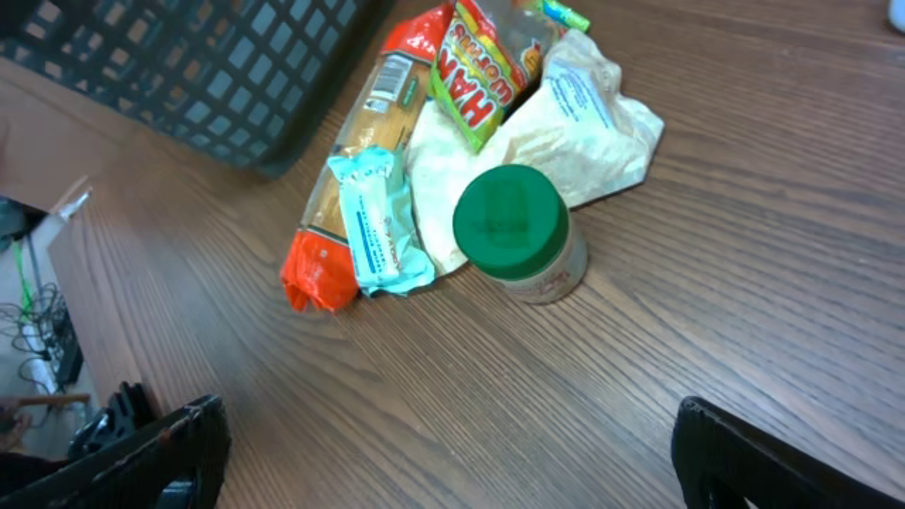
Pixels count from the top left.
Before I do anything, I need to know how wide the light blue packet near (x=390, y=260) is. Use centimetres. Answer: About 5 centimetres, judging by the image.
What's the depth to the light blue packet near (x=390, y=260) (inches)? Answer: Approximately 14 inches.
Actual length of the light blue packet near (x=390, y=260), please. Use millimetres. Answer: That's around 117 millimetres.
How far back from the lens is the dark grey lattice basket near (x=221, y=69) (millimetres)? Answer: 394 millimetres, roughly.
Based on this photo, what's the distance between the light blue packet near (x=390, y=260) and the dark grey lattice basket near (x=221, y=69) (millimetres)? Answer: Approximately 229 millimetres.
